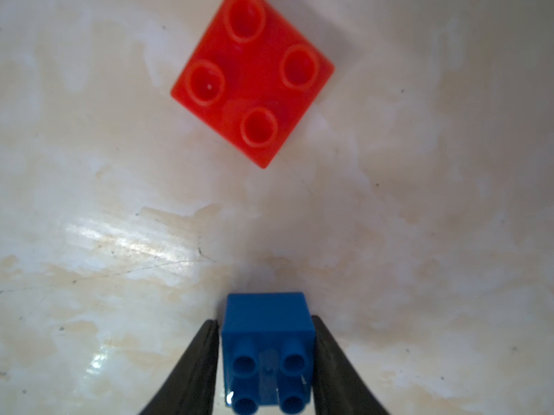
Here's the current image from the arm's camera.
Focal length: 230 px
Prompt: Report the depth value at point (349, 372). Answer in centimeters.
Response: Roughly 7.0 centimeters from the viewpoint.

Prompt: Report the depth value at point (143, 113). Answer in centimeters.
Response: Roughly 7.7 centimeters from the viewpoint.

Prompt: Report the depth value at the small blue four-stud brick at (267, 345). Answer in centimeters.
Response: Roughly 7.9 centimeters from the viewpoint.

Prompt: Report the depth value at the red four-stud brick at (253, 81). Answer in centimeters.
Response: Roughly 6.2 centimeters from the viewpoint.

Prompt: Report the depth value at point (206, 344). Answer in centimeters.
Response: Roughly 8.1 centimeters from the viewpoint.

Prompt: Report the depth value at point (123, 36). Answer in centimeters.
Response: Roughly 7.1 centimeters from the viewpoint.

